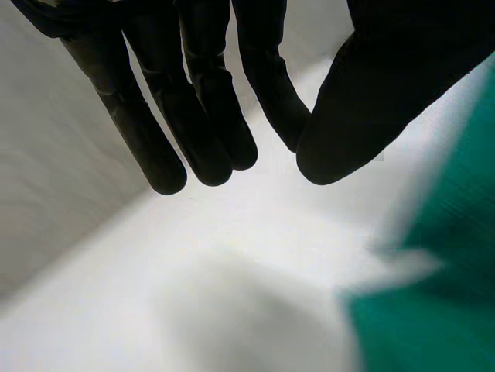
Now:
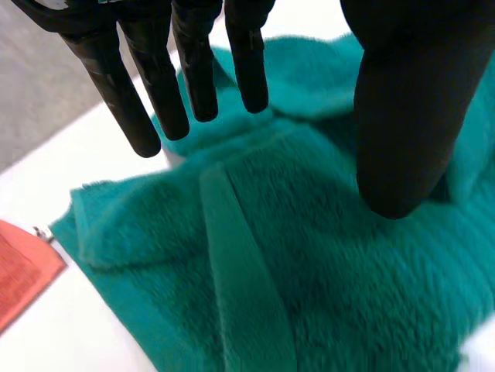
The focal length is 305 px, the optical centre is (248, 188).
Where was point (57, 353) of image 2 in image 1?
out of view
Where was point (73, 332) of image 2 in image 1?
out of view
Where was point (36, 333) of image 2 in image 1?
out of view
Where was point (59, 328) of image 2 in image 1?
out of view
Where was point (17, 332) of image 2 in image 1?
out of view
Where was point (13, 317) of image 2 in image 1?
out of view
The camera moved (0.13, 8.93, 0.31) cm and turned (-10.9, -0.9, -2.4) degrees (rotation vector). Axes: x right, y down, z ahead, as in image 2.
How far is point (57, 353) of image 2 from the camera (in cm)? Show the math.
Match in image 1: out of view, so can't triangulate
Estimated depth ≈ 19.1 cm
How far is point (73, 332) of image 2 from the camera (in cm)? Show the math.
Match in image 1: out of view, so can't triangulate
Estimated depth ≈ 19.7 cm
